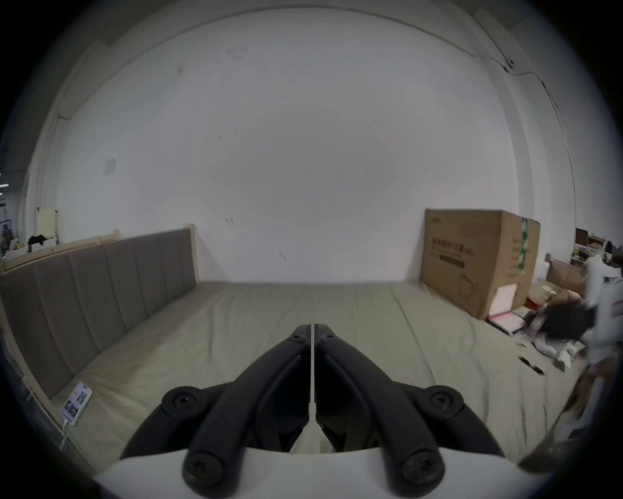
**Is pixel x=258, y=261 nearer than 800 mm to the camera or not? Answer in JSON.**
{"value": false}

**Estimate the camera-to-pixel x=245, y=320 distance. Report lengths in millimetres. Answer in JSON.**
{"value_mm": 619}

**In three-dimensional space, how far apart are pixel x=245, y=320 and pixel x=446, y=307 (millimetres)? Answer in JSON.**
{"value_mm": 861}

